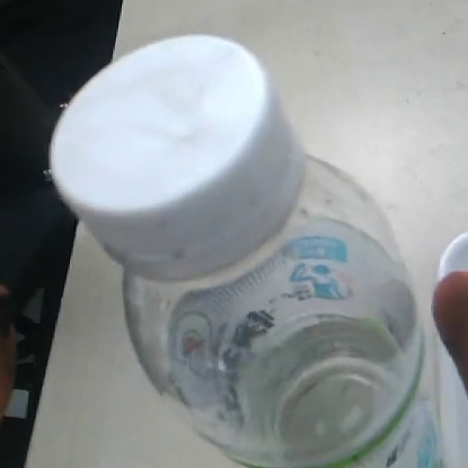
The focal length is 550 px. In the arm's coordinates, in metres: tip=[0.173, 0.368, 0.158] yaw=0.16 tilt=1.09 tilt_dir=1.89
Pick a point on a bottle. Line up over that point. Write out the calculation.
Bottle: at (244, 300)
Spot straight below the gripper: (238, 330)
Gap right in the picture ≈ 0.006 m
Gap up in the picture ≈ -0.005 m (measured in the arm's xy plane; from this camera angle, the point appears above the landing spot)
Picture right, in the arm's axes = (cos(yaw), sin(yaw)) = (cos(0.16), sin(0.16)) = (0.987, 0.159)
Picture up, in the arm's axes = (-sin(yaw), cos(yaw)) = (-0.159, 0.987)
Move = gap right * picture right + gap up * picture up = 0.006 * (0.987, 0.159) + (-0.005) * (-0.159, 0.987) = (0.007, -0.004) m
Target = tip + move = (0.173, 0.368) + (0.007, -0.004) = (0.180, 0.364) m
Length of the move = sqrt(0.007^2 + (-0.004)^2) = 0.008 m
Lined up before moving (within 0.02 m)? 0.008 < 0.02, so yes
